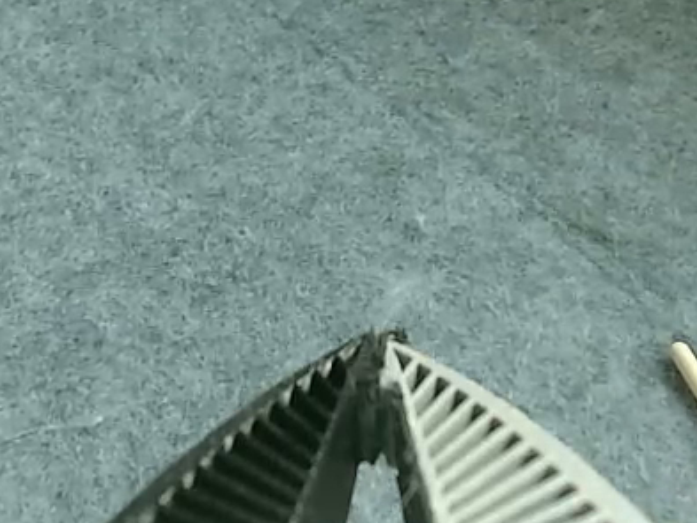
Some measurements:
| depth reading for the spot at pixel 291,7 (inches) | 11.7 |
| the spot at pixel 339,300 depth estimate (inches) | 9.6 |
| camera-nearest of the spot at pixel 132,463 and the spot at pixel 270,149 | spot at pixel 132,463 |
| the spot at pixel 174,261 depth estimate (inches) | 9.9 |
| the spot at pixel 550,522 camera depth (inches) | 3.5 |
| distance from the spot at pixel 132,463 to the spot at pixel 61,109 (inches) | 5.0 |
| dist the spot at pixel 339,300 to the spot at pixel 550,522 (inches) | 6.2 |
